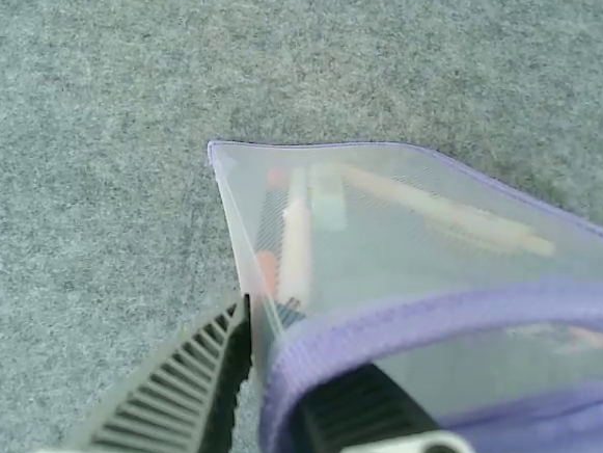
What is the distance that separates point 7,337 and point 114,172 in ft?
0.369

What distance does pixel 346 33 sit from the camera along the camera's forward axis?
1.025 feet

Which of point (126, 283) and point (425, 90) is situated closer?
point (126, 283)

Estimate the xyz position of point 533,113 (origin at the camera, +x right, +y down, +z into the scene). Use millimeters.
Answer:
(149, -72, 307)

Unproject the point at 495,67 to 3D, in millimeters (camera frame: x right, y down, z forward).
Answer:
(126, -104, 312)

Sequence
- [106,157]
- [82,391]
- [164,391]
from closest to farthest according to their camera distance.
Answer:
[164,391] → [82,391] → [106,157]

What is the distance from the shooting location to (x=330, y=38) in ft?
1.021

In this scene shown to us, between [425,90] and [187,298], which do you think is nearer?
[187,298]

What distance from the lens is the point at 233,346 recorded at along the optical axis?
0.370 feet

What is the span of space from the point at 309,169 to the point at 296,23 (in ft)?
0.380

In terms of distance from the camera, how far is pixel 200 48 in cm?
30.6

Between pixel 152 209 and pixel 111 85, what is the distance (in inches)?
3.39

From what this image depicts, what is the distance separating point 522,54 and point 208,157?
216 millimetres

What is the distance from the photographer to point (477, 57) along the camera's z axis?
313 mm

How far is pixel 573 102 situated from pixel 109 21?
0.306m

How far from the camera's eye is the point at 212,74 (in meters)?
0.302

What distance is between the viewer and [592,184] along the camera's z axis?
0.299 meters

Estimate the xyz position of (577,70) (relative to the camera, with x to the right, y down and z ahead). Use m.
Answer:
(0.181, -0.102, 0.314)

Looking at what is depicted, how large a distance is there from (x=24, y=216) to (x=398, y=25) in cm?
26.6

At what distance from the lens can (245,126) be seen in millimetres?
296

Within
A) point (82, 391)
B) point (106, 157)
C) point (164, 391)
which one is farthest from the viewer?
point (106, 157)

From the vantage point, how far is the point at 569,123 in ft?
1.006
